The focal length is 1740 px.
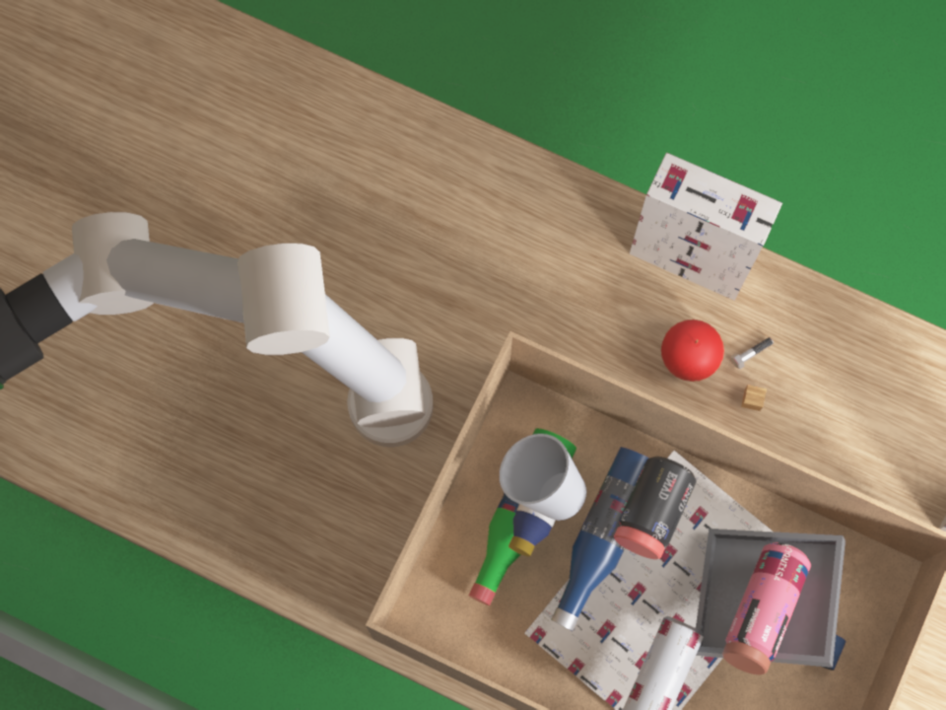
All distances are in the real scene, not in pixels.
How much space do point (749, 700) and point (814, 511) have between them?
25.8 cm

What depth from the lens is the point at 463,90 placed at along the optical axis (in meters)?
3.415

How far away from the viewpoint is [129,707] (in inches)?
66.35

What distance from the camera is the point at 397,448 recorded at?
228.1cm

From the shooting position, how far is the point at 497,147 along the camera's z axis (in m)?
2.390

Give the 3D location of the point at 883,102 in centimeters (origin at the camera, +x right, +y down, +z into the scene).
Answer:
(80.6, -49.6, 341.2)

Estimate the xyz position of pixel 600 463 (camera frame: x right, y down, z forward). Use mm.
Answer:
(167, 142, 2274)

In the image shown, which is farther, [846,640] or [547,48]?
[547,48]

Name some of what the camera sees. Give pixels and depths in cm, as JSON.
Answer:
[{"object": "cup", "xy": [542, 477], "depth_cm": 214.9}]

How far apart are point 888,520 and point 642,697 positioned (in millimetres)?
374

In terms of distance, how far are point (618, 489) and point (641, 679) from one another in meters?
0.232

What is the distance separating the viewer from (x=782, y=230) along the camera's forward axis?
334.3 cm

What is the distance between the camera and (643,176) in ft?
11.058

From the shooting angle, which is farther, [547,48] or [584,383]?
[547,48]

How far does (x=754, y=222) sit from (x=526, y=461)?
0.401 metres

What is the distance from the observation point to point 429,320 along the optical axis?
232.6 centimetres

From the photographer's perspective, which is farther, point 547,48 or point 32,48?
point 547,48

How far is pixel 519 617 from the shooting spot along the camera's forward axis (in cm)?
222.2
